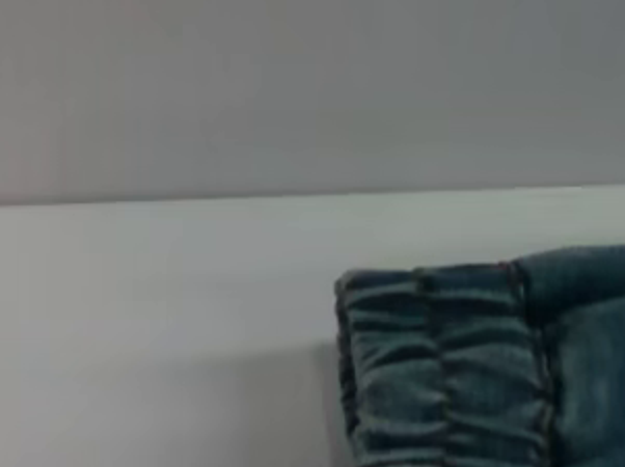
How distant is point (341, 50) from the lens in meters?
0.342

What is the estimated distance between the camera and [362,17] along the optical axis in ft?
1.099

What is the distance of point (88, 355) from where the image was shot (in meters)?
0.330

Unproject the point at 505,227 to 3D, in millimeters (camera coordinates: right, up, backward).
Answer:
(58, 2, -378)

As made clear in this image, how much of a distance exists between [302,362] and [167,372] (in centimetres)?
3.5

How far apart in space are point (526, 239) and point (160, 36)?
124 millimetres

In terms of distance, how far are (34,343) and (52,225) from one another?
1.80 inches

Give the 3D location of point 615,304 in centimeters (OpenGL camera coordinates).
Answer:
(6.7, -1.6, -28.3)

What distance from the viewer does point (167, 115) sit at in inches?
13.87

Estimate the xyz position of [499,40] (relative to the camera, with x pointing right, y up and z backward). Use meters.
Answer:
(0.052, 0.053, -0.347)

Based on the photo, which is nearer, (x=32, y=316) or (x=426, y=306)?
(x=426, y=306)

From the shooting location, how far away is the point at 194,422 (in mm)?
317

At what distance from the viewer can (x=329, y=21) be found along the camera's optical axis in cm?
33.5

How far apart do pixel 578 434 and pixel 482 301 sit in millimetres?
35

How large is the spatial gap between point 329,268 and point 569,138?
0.084 metres

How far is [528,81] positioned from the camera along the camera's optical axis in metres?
0.359

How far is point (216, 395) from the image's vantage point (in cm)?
32.4

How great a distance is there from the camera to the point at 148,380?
0.326 m

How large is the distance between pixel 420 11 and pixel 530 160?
7.0 centimetres

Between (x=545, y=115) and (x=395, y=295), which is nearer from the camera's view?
(x=395, y=295)
